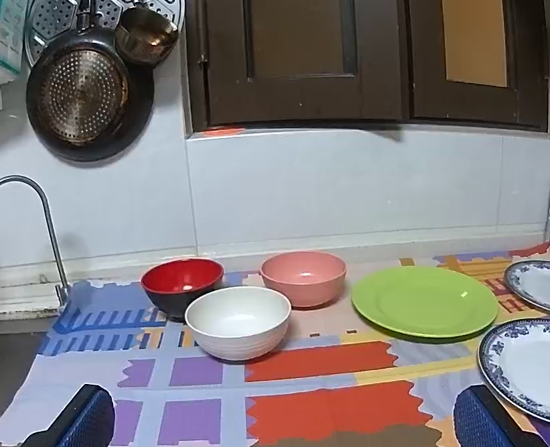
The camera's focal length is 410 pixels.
Operator: At what distance from the camera does the surface at (161, 154) appear? [inches]
Robot: The surface at (161, 154) sits about 25.1 inches away.
Operator: Report the depth value at the surface at (352, 48). [inches]
Robot: Depth: 24.3 inches.
Operator: What depth does the camera see the surface at (41, 144) at? [inches]
Robot: Roughly 23.9 inches from the viewpoint.
Operator: The surface at (75, 248) or the surface at (502, 364), which one's closer?
Robot: The surface at (502, 364) is nearer.
Operator: The surface at (161, 154) and the surface at (172, 109): distance? [inches]
Robot: I'd say 2.9 inches.
Operator: Give me the depth of the surface at (172, 109). [inches]
Robot: Its depth is about 24.4 inches.
Operator: Where along the depth axis is the surface at (23, 112), counting from the camera? [inches]
Robot: 23.2 inches, roughly.
